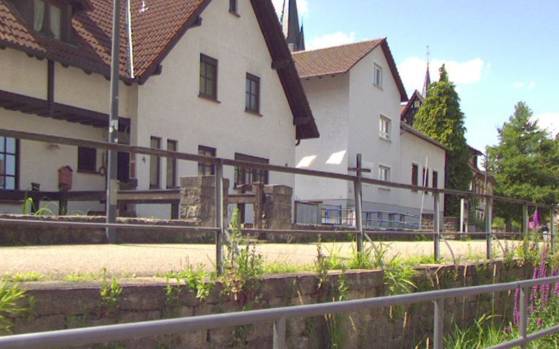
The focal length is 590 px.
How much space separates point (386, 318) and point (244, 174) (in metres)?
14.3

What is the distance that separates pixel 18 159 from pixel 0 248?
879 centimetres

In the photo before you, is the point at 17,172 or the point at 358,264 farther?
the point at 17,172

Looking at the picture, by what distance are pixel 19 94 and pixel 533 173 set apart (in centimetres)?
6645

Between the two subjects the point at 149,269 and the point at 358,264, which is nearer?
the point at 149,269

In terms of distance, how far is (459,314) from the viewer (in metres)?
7.70

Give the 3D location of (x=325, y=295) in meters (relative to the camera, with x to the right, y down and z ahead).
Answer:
(0.40, 1.05, 5.34)

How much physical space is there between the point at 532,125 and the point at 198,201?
70865mm

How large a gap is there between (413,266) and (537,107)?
239ft

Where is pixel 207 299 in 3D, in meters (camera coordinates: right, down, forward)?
(-0.54, 0.90, 4.31)

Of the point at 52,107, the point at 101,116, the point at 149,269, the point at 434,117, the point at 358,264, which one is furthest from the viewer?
the point at 434,117

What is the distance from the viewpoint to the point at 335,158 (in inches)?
1172

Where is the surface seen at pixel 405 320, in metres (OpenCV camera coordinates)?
(1.33, 1.50, 6.37)

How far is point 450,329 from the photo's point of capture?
7.43 metres

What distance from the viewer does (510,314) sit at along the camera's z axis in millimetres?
9326

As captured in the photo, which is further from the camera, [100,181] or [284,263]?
[100,181]

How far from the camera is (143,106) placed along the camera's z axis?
1575 cm

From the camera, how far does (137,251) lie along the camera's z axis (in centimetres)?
637

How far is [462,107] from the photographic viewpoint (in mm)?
50707

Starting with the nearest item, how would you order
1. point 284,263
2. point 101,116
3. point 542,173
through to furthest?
point 284,263 < point 101,116 < point 542,173

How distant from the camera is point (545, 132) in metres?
72.5

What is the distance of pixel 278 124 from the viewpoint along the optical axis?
22218 millimetres

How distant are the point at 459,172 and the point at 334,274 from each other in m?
44.7
